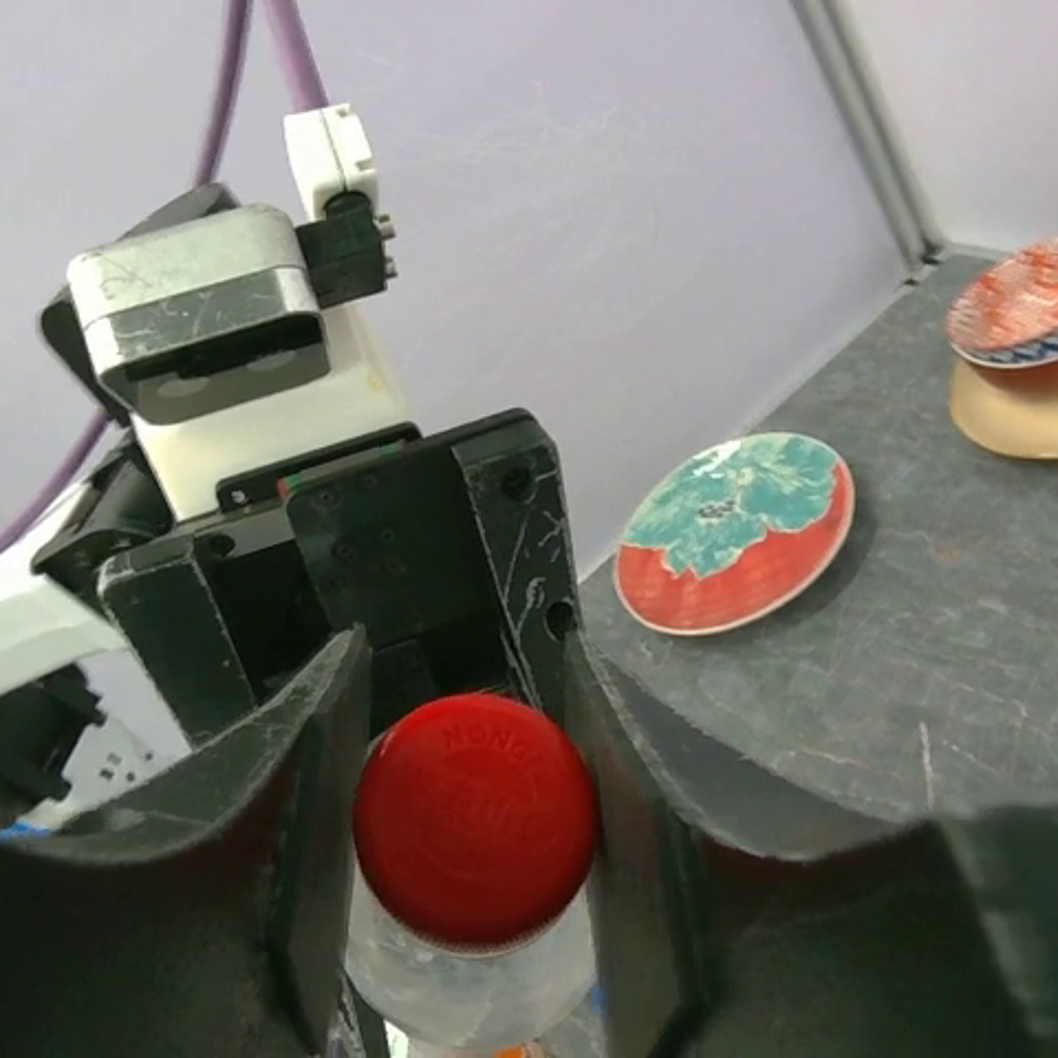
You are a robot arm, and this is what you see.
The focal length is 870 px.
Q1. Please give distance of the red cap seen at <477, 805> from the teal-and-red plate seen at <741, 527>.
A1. ~68.7 centimeters

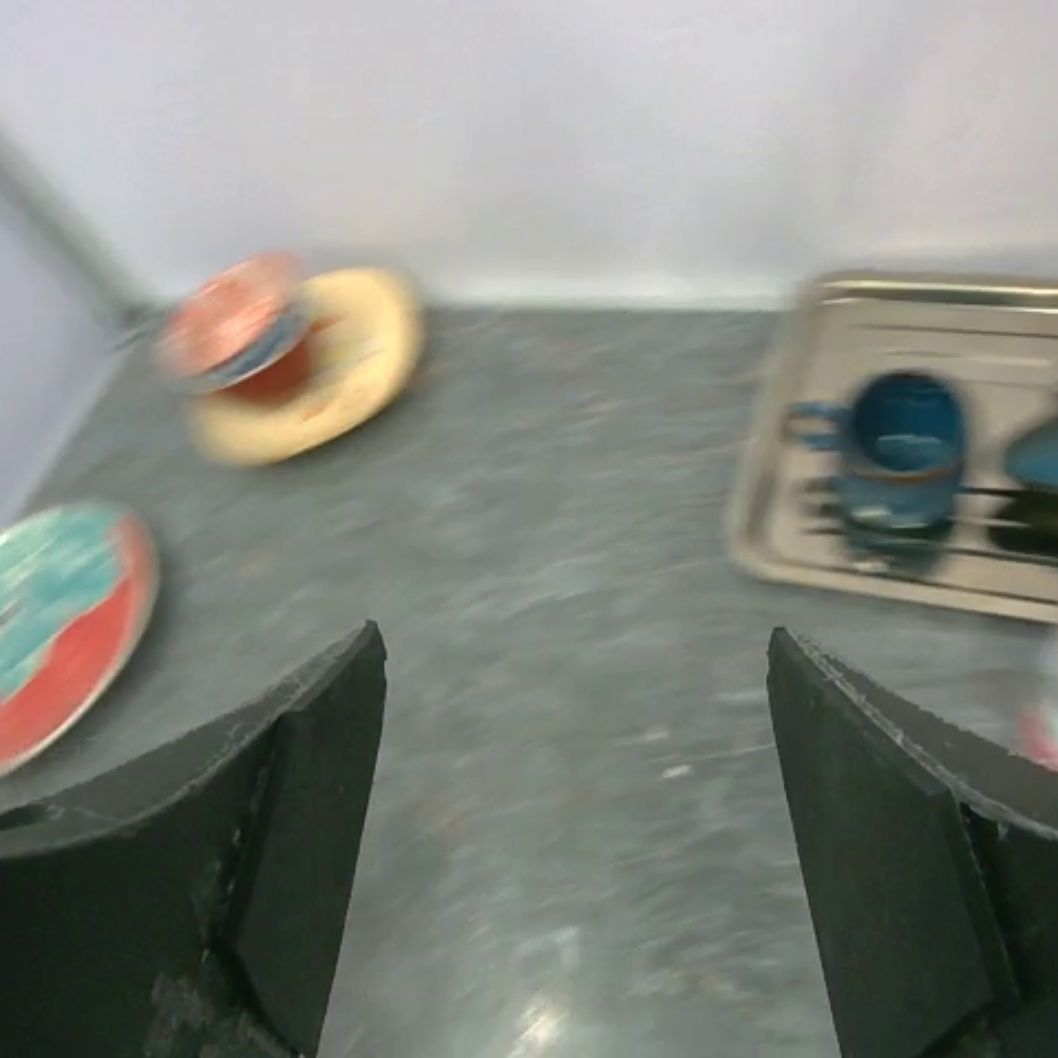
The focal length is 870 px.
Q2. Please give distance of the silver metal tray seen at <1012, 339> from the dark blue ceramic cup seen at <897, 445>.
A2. ~12.6 centimeters

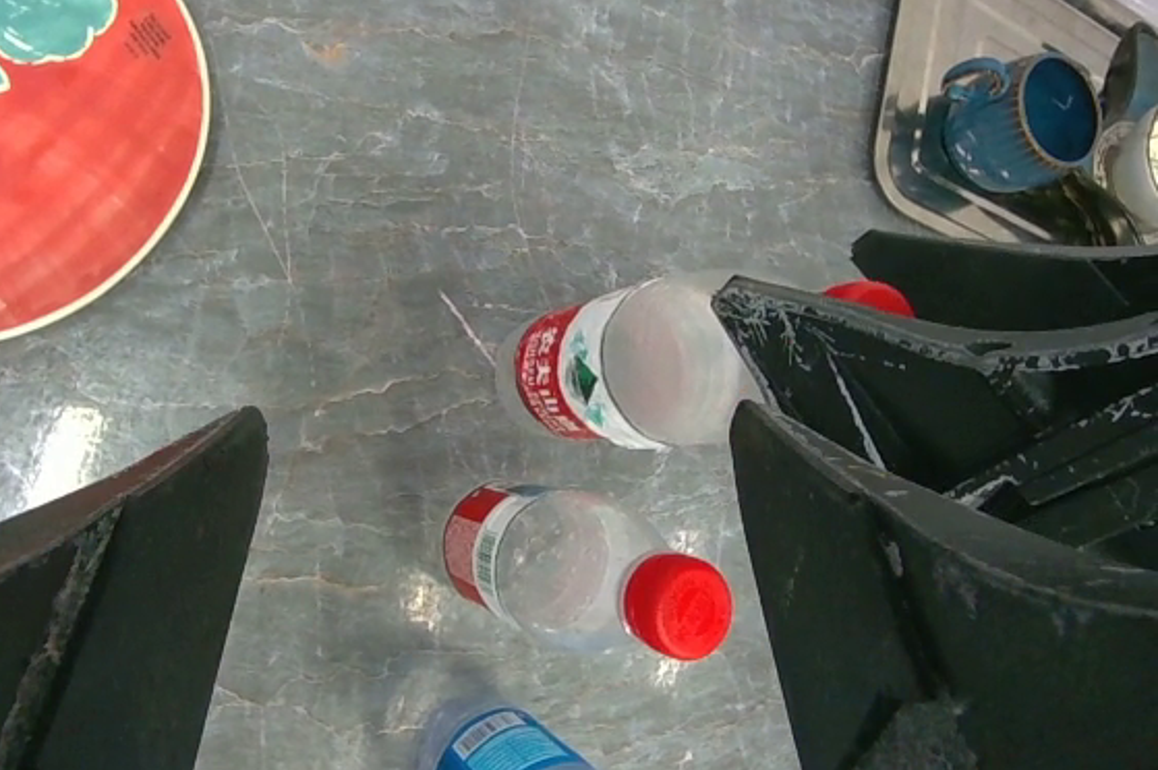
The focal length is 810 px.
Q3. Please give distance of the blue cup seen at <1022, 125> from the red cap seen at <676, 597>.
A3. ~42.6 centimeters

